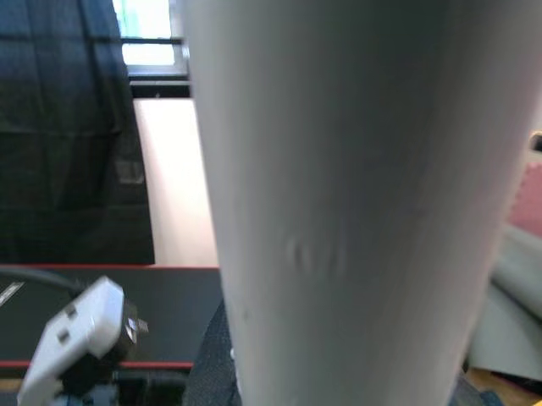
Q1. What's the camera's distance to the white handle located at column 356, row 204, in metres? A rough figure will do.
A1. 0.06

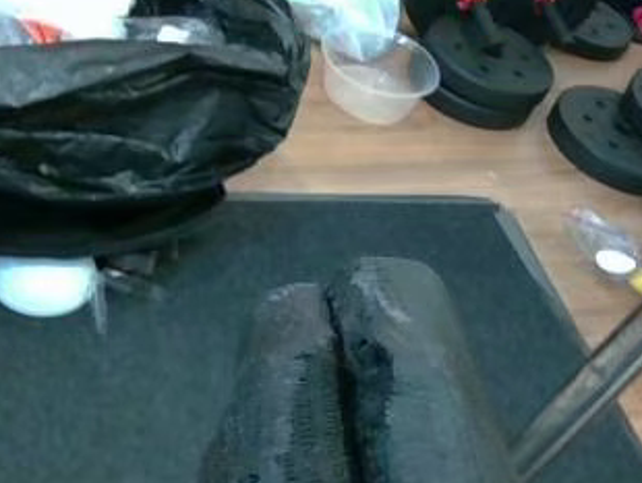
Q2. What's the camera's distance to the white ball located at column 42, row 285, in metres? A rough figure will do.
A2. 0.71

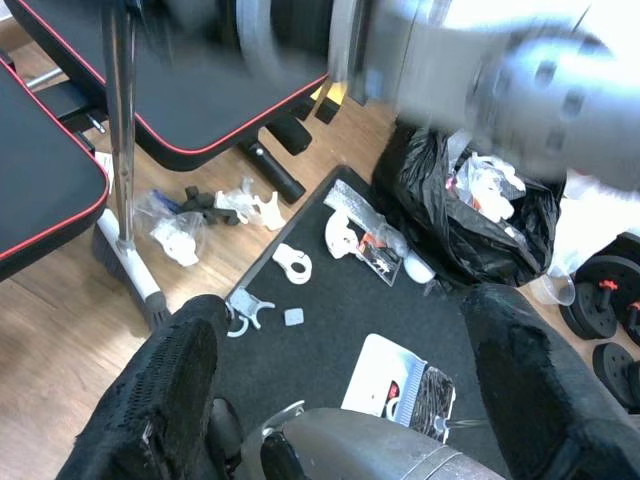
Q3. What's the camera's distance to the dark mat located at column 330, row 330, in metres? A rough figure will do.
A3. 0.86

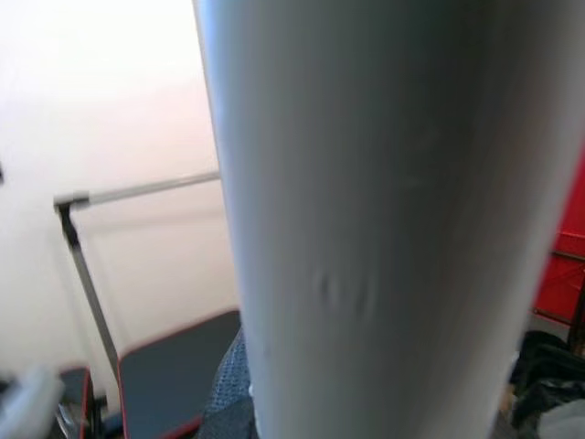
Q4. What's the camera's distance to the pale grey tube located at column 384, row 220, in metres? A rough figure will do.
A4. 0.06

